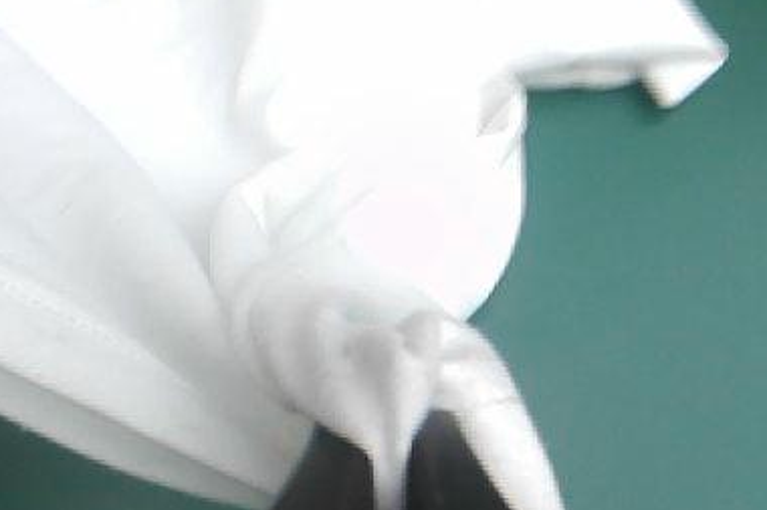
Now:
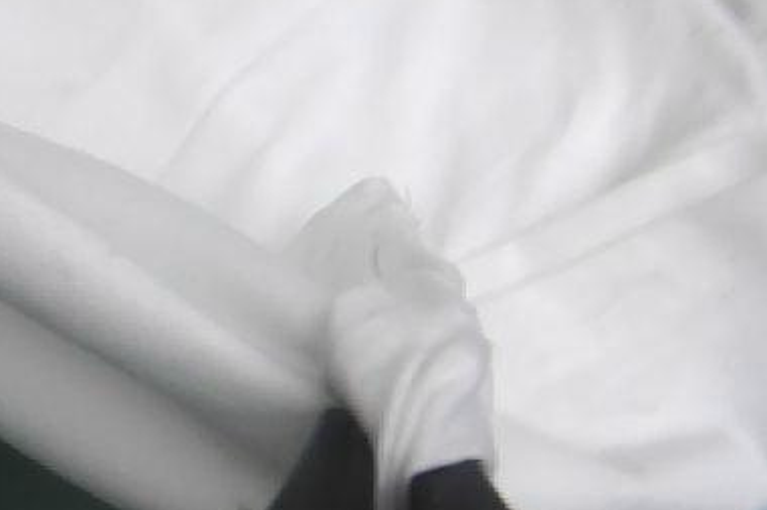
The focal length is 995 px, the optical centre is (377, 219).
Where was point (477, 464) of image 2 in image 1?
on the gripper
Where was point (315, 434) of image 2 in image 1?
on the gripper
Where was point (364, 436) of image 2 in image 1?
on the gripper
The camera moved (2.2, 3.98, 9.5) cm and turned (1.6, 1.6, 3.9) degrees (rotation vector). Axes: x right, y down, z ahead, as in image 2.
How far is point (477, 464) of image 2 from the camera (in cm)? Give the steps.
In image 1: it moves with the camera, so can't triangulate
Depth ≈ 10.4 cm
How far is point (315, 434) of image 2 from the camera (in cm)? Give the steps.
In image 1: it moves with the camera, so can't triangulate
Depth ≈ 11.1 cm
